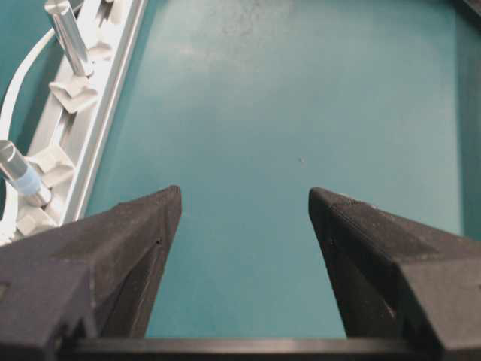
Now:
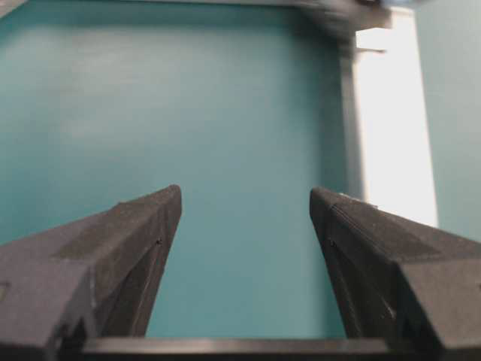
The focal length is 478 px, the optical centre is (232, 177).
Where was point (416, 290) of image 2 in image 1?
on the gripper
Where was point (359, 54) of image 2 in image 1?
out of view
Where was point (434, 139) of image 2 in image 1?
out of view
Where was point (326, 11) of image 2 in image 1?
out of view
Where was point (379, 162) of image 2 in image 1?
out of view
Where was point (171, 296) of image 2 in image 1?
hidden
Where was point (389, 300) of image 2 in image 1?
on the gripper
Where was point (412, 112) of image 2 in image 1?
out of view
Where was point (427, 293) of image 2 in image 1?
on the gripper
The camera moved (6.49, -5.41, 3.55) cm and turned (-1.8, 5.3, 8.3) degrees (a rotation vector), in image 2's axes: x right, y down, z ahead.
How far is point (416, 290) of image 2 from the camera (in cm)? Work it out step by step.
Same point in image 1: it moves with the camera, so can't triangulate
Estimated depth ≈ 8.6 cm
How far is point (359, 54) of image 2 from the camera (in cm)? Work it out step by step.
Same point in image 1: out of view, so can't triangulate
Estimated depth ≈ 29.8 cm
